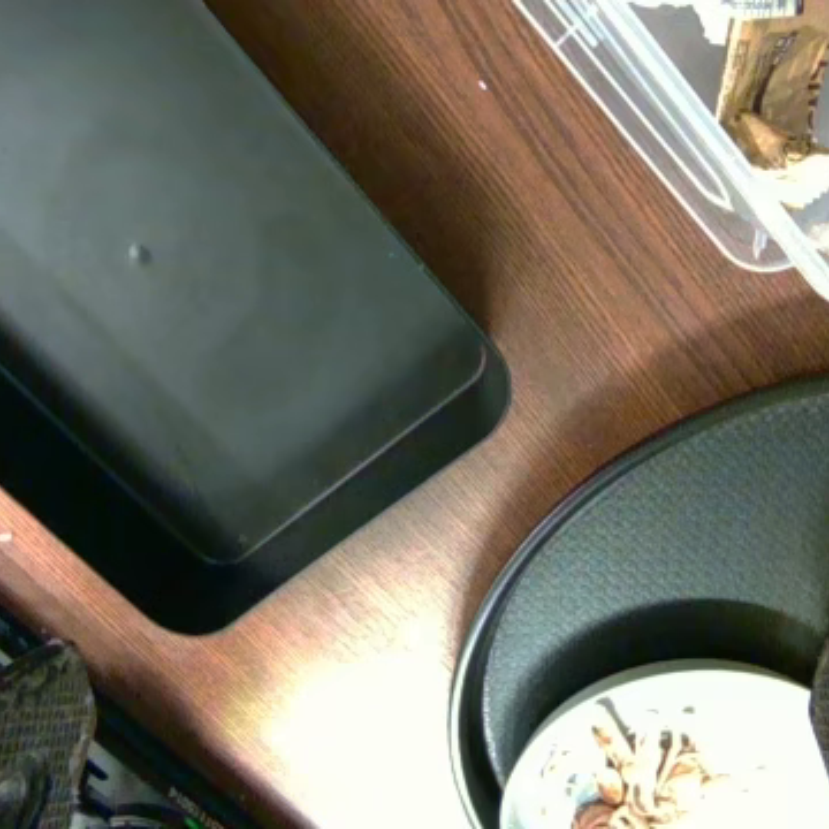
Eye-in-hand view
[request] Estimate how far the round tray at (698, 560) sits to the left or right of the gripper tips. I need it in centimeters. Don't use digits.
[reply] eleven centimetres right
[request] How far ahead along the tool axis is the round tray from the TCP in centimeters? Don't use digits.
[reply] twenty centimetres
